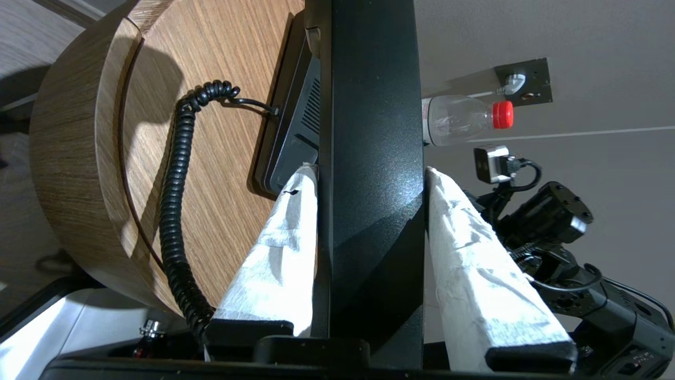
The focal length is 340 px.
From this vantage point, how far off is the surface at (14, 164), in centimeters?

About 63.2 centimeters

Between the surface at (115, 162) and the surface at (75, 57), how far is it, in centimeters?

About 10.7 centimeters

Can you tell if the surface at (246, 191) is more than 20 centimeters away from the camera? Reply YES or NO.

YES

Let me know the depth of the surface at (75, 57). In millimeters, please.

About 281 millimeters

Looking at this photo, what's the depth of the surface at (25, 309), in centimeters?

About 52.1 centimeters

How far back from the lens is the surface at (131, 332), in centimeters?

About 60.7 centimeters

